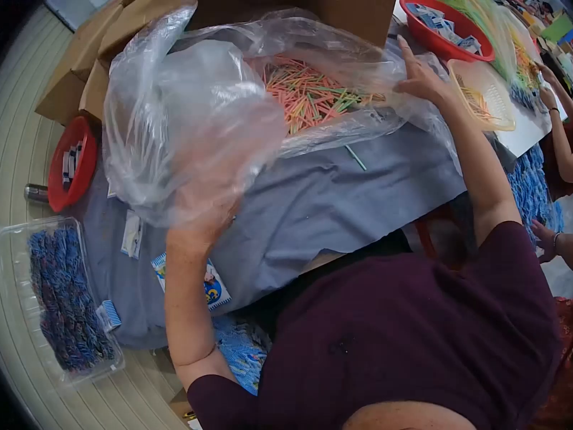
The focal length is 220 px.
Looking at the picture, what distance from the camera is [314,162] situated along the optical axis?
38.0cm

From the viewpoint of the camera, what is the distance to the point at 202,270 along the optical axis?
23.9 cm

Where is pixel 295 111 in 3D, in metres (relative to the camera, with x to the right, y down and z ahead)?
(0.013, -0.193, 0.380)

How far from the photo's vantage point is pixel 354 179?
0.369m

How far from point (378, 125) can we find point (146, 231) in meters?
0.505

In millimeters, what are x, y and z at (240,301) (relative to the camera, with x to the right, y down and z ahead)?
(-86, 157, 376)

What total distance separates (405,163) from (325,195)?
165 millimetres

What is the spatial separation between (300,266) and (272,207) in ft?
0.364

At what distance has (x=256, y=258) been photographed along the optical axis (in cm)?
37.1

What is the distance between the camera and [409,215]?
0.356 meters

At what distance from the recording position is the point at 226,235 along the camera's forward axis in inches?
15.07

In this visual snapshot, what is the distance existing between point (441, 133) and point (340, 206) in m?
0.256

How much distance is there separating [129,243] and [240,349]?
0.401 meters

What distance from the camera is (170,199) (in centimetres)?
15.5

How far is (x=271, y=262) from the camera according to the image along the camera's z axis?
37.0cm

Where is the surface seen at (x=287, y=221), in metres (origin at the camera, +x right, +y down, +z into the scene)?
(0.001, 0.010, 0.374)

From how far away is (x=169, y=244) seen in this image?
21.8 centimetres
